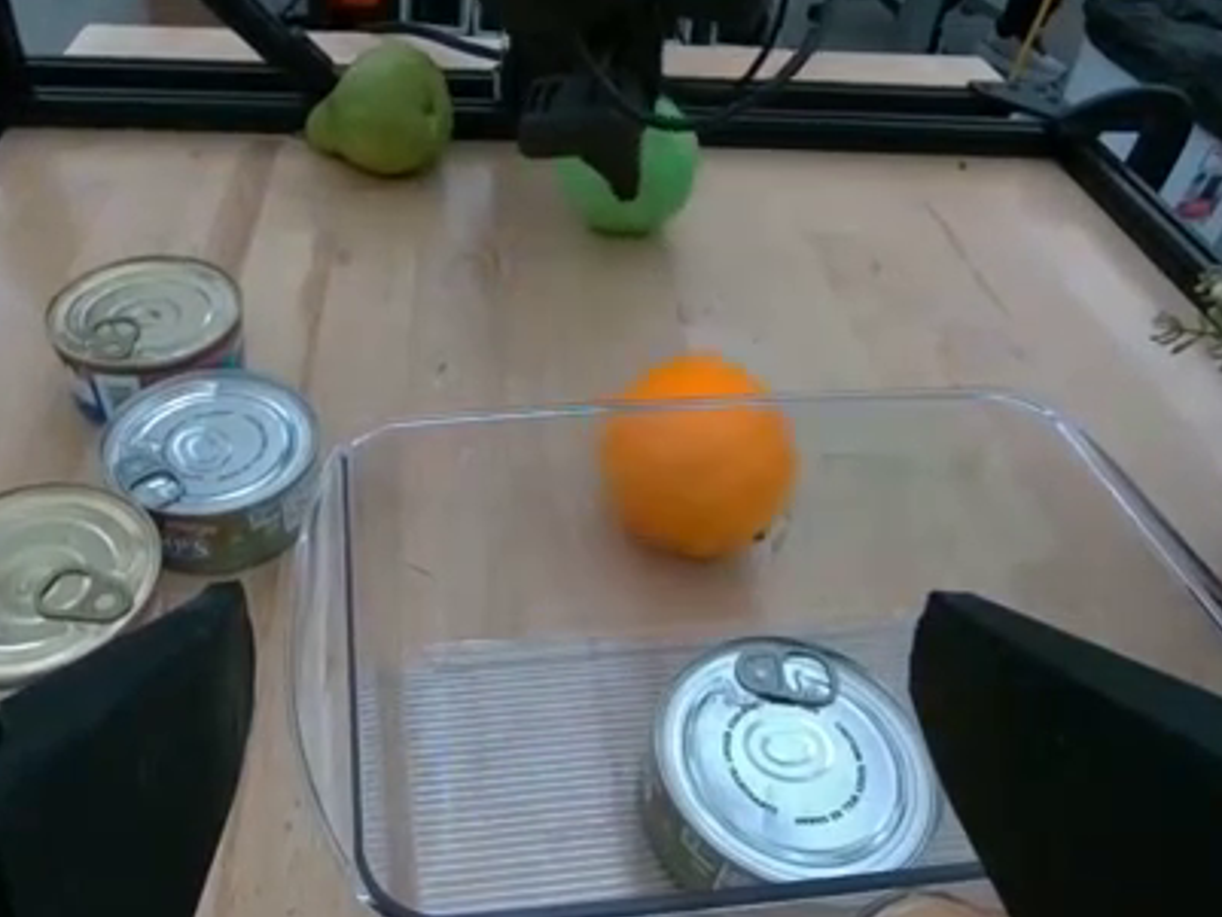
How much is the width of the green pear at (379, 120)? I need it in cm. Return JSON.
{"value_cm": 7.4}
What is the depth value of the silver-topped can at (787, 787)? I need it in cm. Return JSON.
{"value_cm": 28.3}
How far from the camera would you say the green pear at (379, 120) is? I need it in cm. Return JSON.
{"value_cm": 58.8}
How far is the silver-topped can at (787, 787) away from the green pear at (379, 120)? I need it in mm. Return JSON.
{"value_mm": 452}
